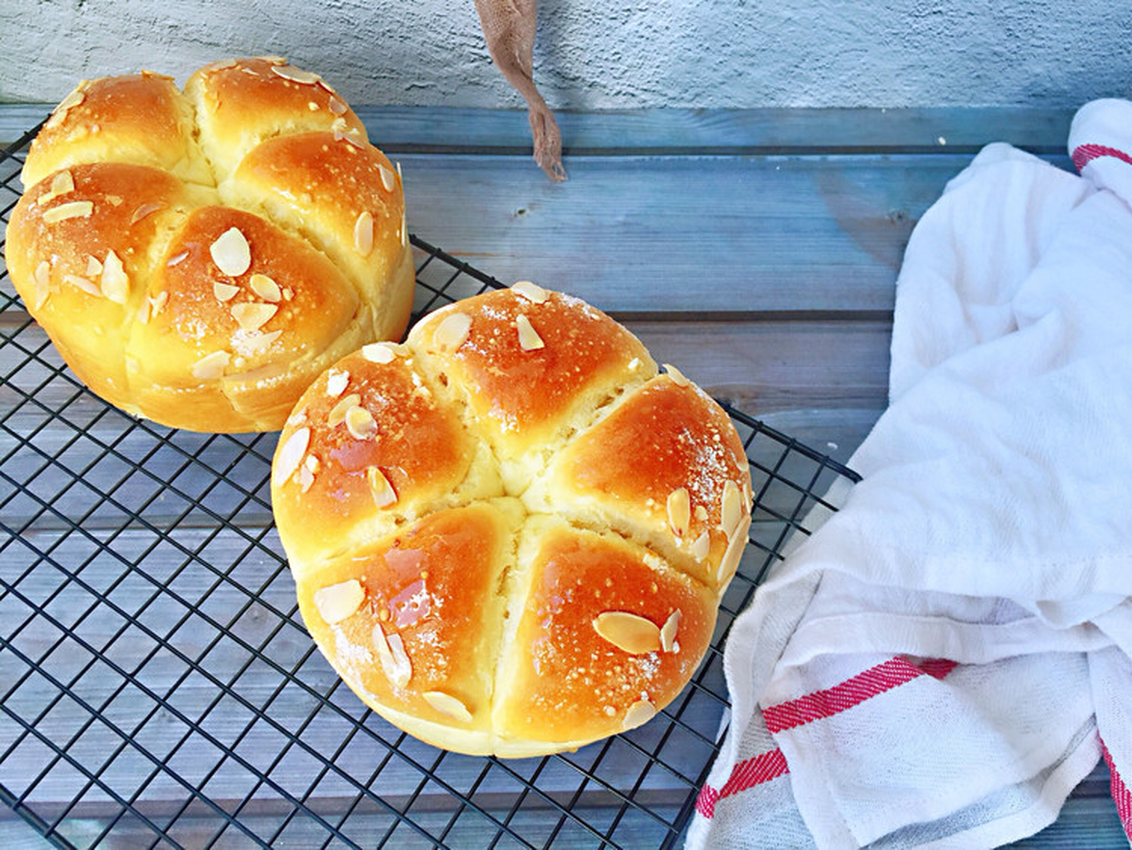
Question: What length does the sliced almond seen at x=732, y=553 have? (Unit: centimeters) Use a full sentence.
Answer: Measured end to end, the sliced almond seen at x=732, y=553 is approximately 2.6 centimeters.

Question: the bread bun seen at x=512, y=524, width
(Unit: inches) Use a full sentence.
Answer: From the image, the width of the bread bun seen at x=512, y=524 is estimated at 5.9 inches.

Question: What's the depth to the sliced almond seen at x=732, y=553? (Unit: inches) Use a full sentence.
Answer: The depth of the sliced almond seen at x=732, y=553 is 19.6 inches.

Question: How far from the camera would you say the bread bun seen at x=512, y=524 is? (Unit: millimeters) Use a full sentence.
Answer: The bread bun seen at x=512, y=524 lies at roughly 488 millimeters from the camera.

